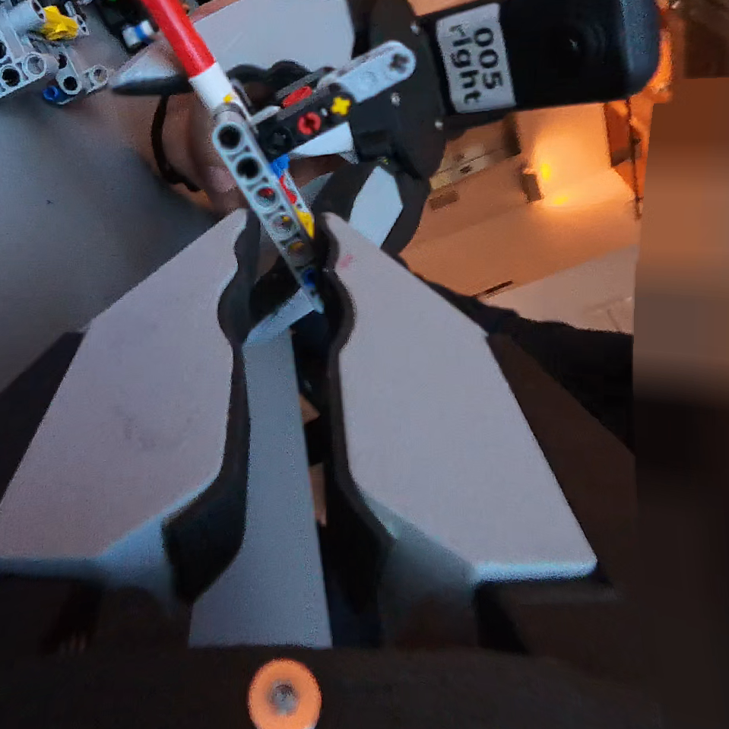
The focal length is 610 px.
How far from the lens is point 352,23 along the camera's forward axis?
0.642ft

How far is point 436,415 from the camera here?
0.278 feet

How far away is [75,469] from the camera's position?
73 mm

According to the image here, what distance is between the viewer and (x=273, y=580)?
251 mm

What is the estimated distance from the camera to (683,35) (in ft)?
13.758

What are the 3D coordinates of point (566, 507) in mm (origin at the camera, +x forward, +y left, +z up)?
(76, -22, -15)

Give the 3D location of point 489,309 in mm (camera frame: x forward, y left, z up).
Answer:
(503, -94, 48)

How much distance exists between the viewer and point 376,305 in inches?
3.98

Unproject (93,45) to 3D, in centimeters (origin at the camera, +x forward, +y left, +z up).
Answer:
(24.6, 12.4, 14.5)

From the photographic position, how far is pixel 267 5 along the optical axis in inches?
6.18

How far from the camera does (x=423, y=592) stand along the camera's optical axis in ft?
0.239

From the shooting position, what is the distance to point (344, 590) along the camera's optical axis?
1.219ft
